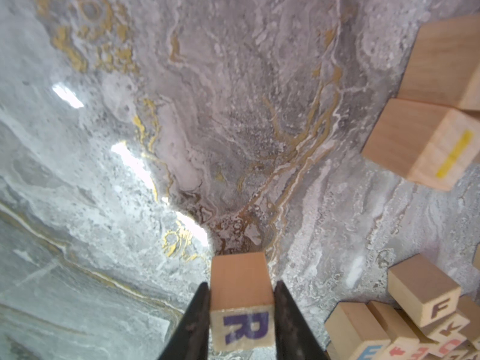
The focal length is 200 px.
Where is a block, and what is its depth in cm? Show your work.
Location: (422, 288)
Edge pixels: (401, 306), (442, 272)
Size in pixels = √((442 − 401)² + (306 − 272)²) = 53 px
True size ≈ 3.9 cm
Depth = focal length × true size / size in pixels = 200 × 3.9 / 53 = 14.7 cm
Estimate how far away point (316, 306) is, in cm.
16.7
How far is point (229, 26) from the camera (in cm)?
7.6
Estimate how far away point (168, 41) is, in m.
0.075
